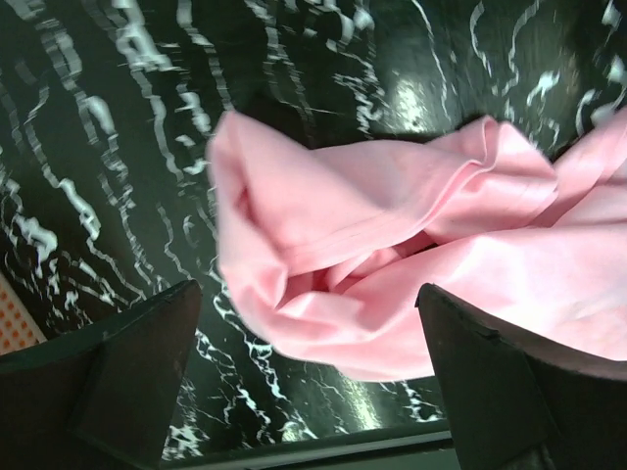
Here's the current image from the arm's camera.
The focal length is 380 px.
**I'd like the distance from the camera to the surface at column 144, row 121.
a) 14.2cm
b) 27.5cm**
b

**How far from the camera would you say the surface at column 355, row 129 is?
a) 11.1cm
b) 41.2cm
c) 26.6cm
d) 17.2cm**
c

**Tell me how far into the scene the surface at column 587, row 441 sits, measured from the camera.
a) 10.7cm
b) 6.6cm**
b

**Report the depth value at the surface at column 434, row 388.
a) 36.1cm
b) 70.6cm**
a

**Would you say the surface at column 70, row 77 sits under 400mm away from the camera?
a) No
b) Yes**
b

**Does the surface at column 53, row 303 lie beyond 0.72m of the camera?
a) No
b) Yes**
a

